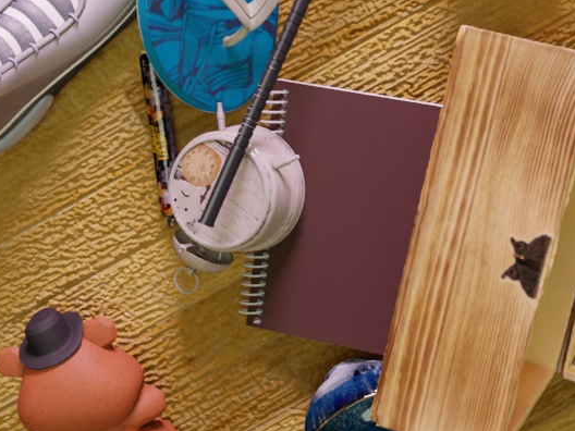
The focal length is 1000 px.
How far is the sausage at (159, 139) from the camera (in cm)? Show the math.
Edges: (146, 53), (170, 223)
Real span ≈ 14.1 cm
Apparent span = √((170 − 146)² + (223 − 53)²) = 172 px
Distance = focal length × real span / apparent span = 1000 × 14.1 / 172 = 82.0 cm
